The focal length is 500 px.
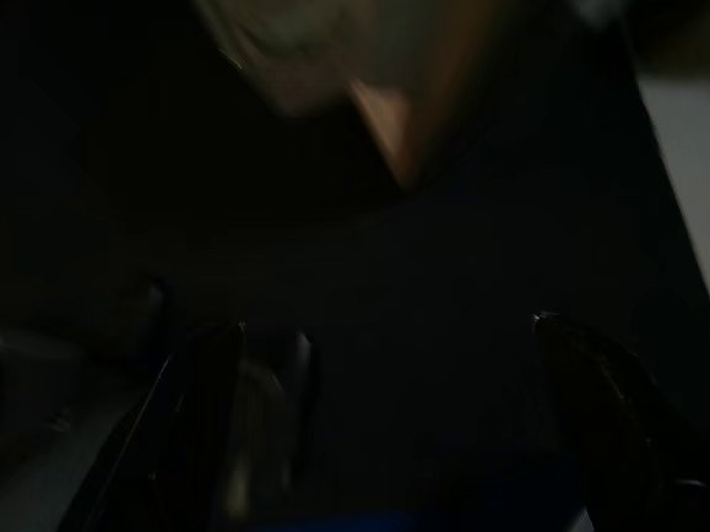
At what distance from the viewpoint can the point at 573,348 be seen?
0.092 metres

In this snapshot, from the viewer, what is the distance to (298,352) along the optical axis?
0.616 metres

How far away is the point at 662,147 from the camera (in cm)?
62.5

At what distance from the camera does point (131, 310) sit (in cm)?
61.9
